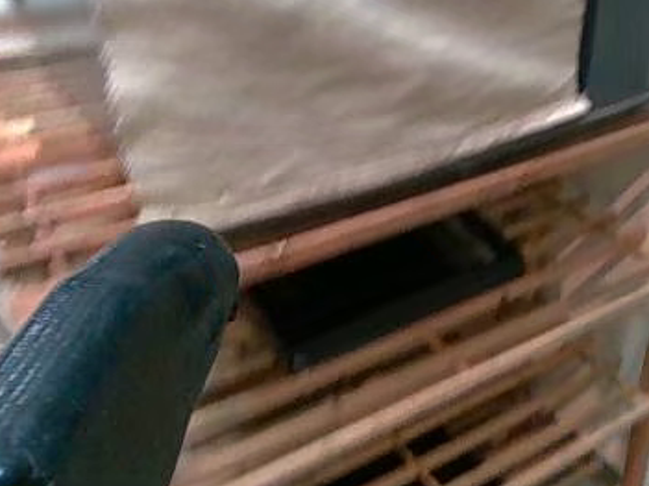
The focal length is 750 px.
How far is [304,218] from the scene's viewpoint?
450mm

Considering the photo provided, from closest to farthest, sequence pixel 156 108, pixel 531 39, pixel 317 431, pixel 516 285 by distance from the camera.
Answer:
pixel 156 108 → pixel 531 39 → pixel 317 431 → pixel 516 285

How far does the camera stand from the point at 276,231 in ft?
1.465

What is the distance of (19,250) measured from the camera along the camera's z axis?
1.494ft

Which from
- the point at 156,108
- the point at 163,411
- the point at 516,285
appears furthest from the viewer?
the point at 516,285

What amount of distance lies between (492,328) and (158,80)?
1.397 ft

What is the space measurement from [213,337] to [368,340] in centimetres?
52.2

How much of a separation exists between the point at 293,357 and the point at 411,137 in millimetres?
217

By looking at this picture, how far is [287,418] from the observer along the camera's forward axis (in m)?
0.596

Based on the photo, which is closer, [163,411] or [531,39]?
[163,411]

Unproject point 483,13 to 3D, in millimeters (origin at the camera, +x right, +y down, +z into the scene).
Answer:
(96, -139, 438)

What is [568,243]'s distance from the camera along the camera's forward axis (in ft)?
2.530

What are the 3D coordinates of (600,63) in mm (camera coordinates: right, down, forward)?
(200, -131, 518)

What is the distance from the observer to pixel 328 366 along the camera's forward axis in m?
0.603

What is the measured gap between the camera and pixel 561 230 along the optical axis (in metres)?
0.784

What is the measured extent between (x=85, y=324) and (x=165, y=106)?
32.3 centimetres

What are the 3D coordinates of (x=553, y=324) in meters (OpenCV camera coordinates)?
(0.213, 0.076, 0.681)

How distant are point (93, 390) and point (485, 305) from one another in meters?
0.646

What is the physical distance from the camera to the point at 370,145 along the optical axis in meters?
0.439

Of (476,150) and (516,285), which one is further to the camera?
(516,285)

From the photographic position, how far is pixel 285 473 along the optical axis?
0.534 m

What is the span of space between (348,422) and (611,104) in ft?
1.038

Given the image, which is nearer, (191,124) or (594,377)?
(191,124)
